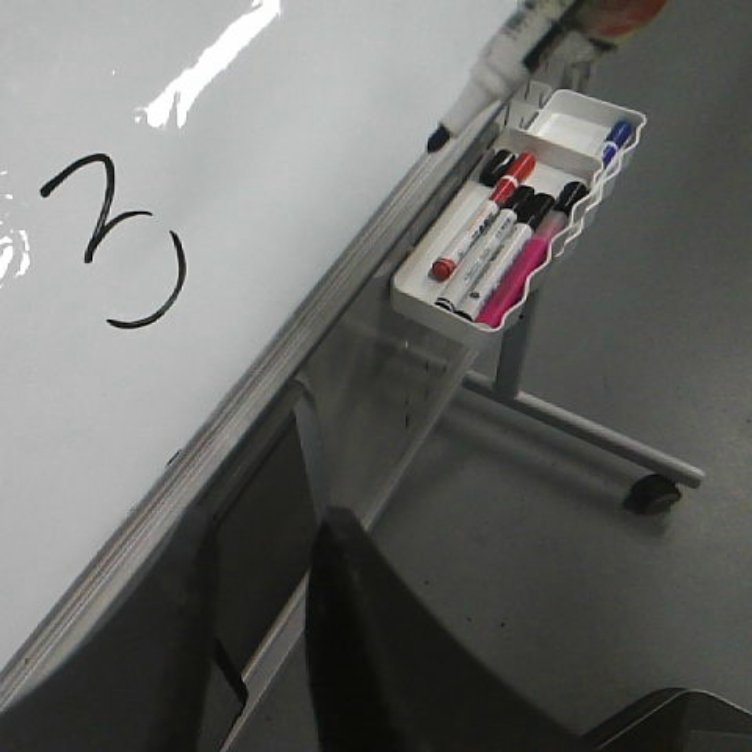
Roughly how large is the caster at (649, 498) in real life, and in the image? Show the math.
Actual size ≈ 7.1 cm
Edge pixels: (635, 513), (669, 479)
Apparent size = √((669 - 635)² + (513 - 479)²) = 48 px
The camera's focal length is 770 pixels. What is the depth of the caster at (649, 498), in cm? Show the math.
Distance = focal length × actual size / apparent size = 770 × 7.1 / 48 = 113.9 cm
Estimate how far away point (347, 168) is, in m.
0.39
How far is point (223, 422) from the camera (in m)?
0.34
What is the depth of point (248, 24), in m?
0.36
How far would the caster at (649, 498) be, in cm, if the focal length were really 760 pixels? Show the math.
Distance = focal length × actual size / apparent size = 760 × 7.1 / 48 = 112.4 cm
